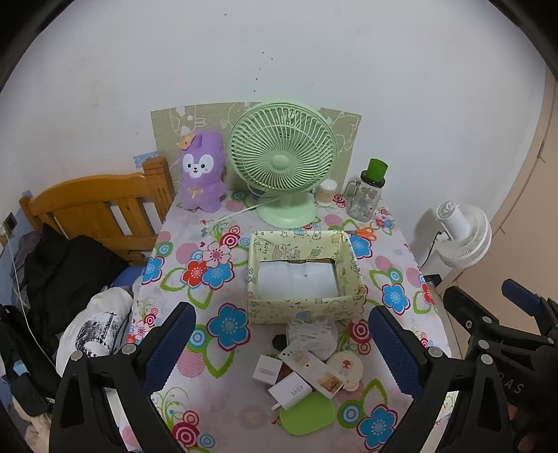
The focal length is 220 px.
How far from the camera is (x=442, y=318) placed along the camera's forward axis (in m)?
1.149

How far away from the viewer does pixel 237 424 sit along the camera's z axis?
25.5 cm

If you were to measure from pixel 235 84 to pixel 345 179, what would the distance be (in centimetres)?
45.6

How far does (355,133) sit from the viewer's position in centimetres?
55.5

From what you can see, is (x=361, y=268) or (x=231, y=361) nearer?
(x=231, y=361)

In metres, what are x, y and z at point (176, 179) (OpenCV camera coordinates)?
(-0.339, -0.207, 0.611)

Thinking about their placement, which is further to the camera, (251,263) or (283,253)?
(283,253)

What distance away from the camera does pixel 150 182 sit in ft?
1.805

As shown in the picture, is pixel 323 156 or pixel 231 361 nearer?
pixel 231 361

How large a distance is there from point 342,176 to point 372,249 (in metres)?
0.271

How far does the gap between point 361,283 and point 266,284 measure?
0.193 metres

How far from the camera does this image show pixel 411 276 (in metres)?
0.491

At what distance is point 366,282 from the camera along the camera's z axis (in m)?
0.471

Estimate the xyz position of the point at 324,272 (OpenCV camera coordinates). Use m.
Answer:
(0.098, 0.067, 0.475)

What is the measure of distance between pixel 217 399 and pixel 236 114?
648mm

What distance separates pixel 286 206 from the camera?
0.595m

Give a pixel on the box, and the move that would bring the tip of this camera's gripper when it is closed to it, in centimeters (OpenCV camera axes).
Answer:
(303, 307), offset (3.7, 6.8, 20.2)

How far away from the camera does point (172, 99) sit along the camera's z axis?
423 millimetres
